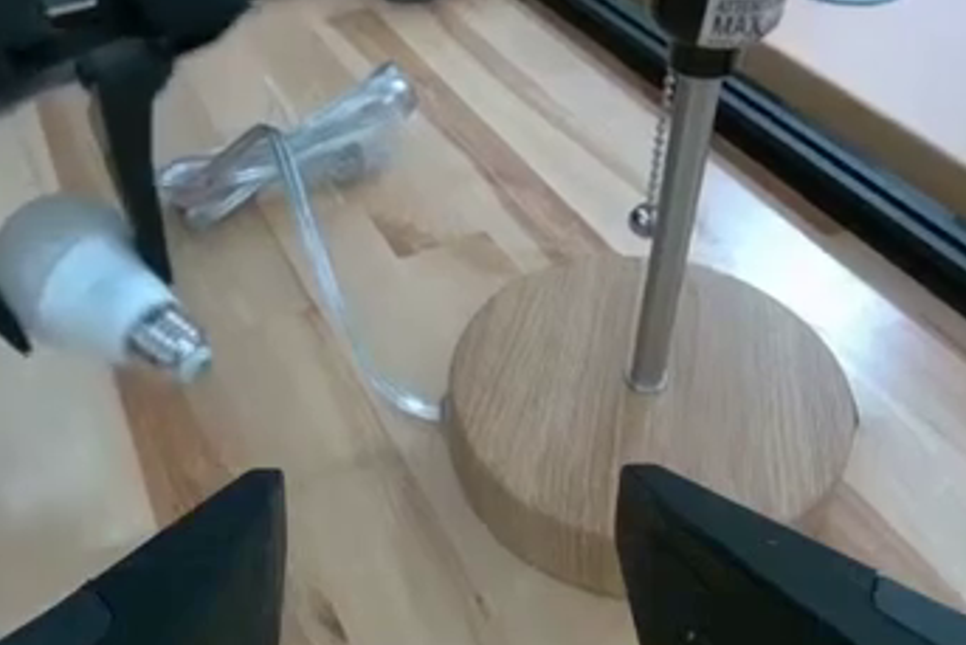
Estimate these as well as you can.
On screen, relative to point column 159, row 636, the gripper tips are higher.
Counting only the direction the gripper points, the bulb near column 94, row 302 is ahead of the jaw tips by 22cm.
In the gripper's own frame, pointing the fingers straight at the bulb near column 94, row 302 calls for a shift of 12cm left and 4cm down.
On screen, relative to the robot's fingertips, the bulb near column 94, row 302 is higher.
